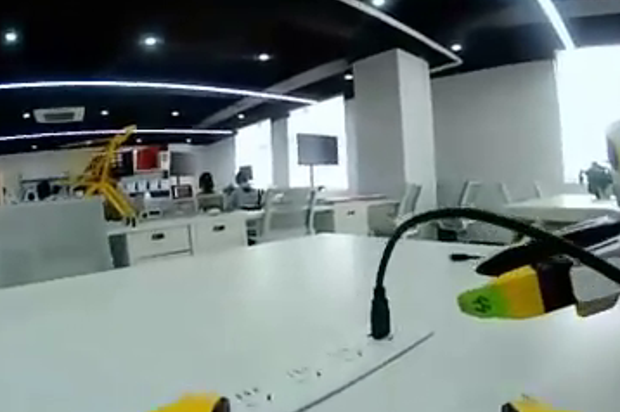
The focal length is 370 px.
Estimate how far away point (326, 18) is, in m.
3.360
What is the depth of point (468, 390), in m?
0.213
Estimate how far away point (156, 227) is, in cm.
186.1
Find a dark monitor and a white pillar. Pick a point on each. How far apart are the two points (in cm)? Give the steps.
Dark monitor: pixel (314, 148), depth: about 390.7 cm
White pillar: pixel (393, 120), depth: about 397.6 cm
Offset across the image: about 93.8 cm
Depth offset = 397.6 - 390.7 = 6.9 cm
Total distance = sqrt(offset across the image^2 + depth offset^2) = sqrt(93.8^2 + 6.9^2) = 94.1 cm
